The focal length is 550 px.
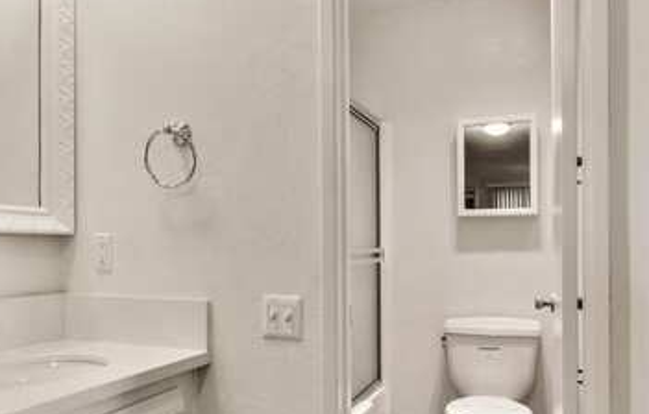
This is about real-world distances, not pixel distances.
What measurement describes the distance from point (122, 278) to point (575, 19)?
4.80 ft

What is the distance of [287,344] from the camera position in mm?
1491

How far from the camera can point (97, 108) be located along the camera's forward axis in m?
1.78

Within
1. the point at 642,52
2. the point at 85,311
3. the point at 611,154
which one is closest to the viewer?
the point at 642,52

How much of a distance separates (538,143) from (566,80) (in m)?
1.38

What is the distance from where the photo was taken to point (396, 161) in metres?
3.08

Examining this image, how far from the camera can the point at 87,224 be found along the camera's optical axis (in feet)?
5.76

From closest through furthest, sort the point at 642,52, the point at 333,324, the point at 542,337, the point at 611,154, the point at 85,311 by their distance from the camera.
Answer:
the point at 642,52, the point at 611,154, the point at 333,324, the point at 85,311, the point at 542,337

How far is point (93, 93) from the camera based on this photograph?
5.86ft

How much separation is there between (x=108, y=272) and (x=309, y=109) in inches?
32.0

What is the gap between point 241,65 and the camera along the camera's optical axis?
1.62 meters

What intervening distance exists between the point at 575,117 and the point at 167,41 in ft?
3.84

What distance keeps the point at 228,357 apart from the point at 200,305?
170 mm

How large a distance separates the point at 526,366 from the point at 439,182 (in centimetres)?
104

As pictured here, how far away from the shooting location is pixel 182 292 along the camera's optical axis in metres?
1.61

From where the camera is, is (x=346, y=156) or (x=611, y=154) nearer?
(x=611, y=154)

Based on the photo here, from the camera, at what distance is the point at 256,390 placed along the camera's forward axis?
4.95ft

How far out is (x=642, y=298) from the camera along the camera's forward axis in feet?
3.18

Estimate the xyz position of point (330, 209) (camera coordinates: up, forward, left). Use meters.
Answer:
(-0.01, 1.49, -0.01)

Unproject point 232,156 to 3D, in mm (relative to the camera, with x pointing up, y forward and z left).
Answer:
(138, 1599, 266)

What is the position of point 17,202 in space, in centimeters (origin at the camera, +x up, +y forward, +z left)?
(1, 168, 94)

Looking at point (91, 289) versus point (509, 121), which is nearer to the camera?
point (91, 289)
